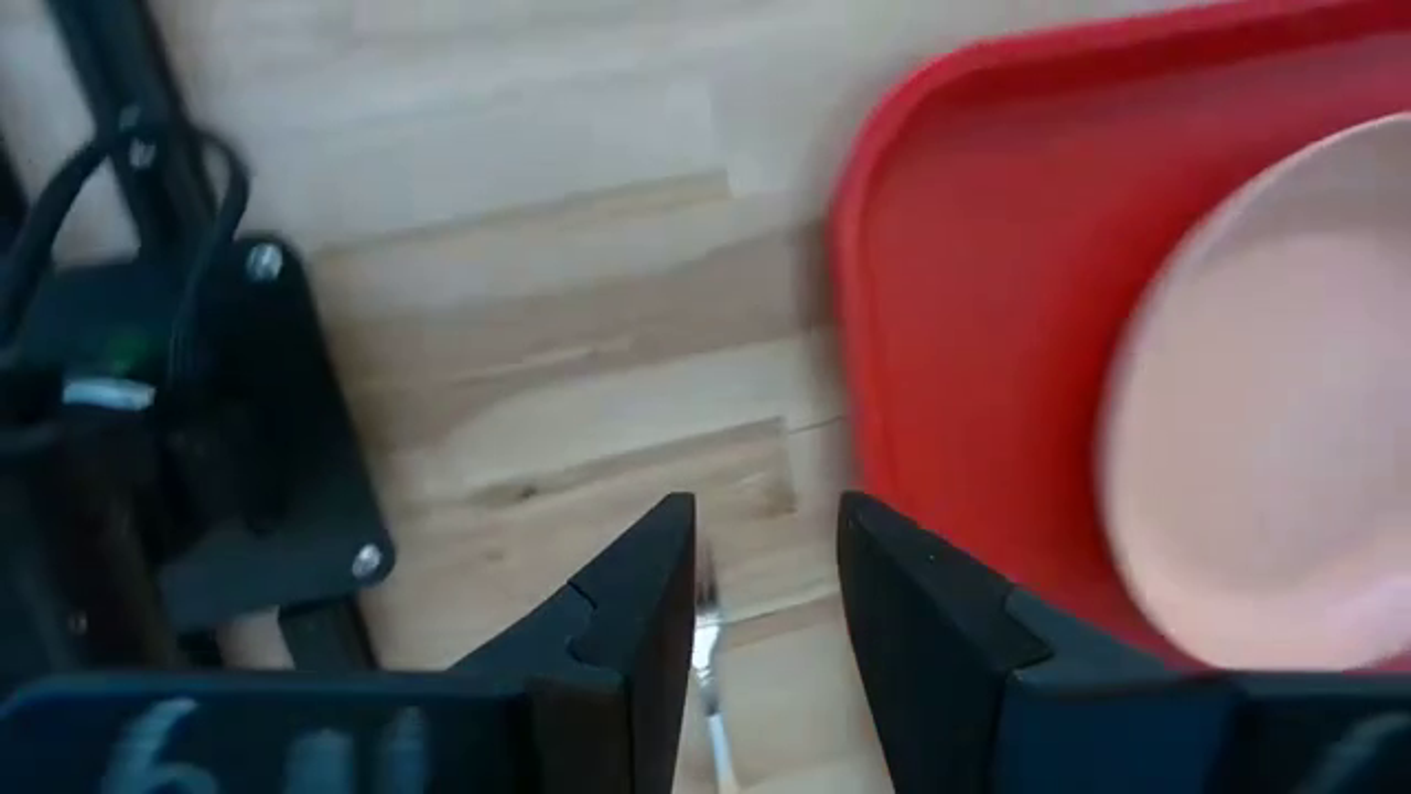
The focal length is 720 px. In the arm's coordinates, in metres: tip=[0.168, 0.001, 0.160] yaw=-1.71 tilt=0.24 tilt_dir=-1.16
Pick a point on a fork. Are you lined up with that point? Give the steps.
Fork: at (713, 636)
Going straight down, the gripper lands at: (644, 354)
Gap right in the image ≈ 0.027 m
Gap up in the image ≈ -0.127 m
Image right, in the arm's axes = (cos(yaw), sin(yaw)) = (cos(-1.71), sin(-1.71)) = (-0.139, -0.990)
Image up, in the arm's axes = (-sin(yaw), cos(yaw)) = (0.990, -0.139)
Move = gap right · image right + gap up · image up = 0.027 · (-0.139, -0.990) + (-0.127) · (0.990, -0.139) = (-0.129, -0.009) m
Goal = tip + move = (0.168, 0.001) + (-0.129, -0.009) = (0.039, -0.008) m
Length of the move = √((-0.129)² + (-0.009)²) = 0.129 m
Lined up (within 0.02 m)? 0.129 ≥ 0.02, so no
